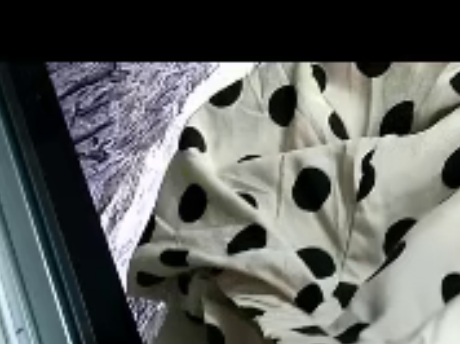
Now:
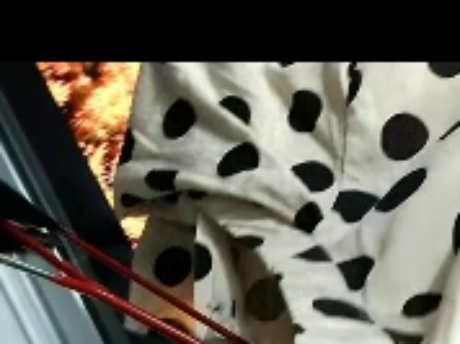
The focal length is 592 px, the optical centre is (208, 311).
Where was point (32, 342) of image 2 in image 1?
out of view
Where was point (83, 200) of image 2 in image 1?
[116, 319]
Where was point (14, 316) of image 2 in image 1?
out of view
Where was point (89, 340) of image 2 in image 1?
out of view
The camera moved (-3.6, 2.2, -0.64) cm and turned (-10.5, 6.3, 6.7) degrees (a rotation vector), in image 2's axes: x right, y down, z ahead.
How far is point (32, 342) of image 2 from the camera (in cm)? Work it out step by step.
Same point in image 1: out of view, so can't triangulate
Depth by eye ~ 49.9 cm
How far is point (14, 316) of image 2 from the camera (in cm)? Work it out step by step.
Same point in image 1: out of view, so can't triangulate
Depth by eye ~ 49.9 cm
